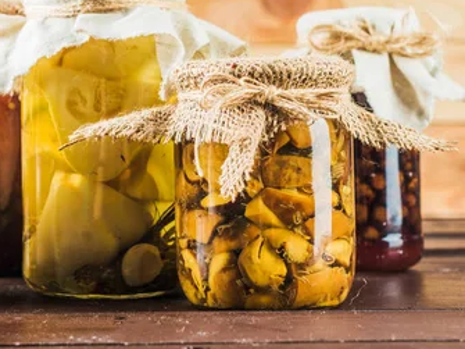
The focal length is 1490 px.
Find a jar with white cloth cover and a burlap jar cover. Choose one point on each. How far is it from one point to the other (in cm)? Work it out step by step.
Jar with white cloth cover: pixel (89, 85), depth ~ 77.9 cm
Burlap jar cover: pixel (254, 111), depth ~ 71.4 cm
Difference in the image plane ~ 8.1 cm
Depth difference = 77.9 - 71.4 = 6.5 cm
Straight-line distance = sqrt(difference in the image plane**2 + depth difference**2) = sqrt(8.1**2 + 6.5**2) = 10.4 cm
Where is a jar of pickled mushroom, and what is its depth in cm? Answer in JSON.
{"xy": [260, 177], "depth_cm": 71.6}
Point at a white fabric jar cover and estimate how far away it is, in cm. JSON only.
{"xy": [96, 21], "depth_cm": 76.3}
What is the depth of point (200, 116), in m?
0.72
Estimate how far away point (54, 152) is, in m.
0.79
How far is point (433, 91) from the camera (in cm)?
83.5
